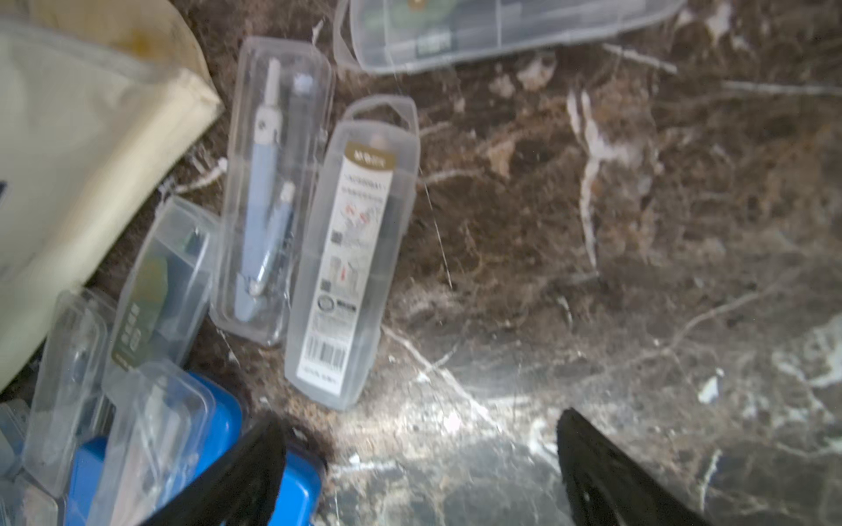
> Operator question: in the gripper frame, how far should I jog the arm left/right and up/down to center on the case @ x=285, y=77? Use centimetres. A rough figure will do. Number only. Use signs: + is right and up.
-7, 10
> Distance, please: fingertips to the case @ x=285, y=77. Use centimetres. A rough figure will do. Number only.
16
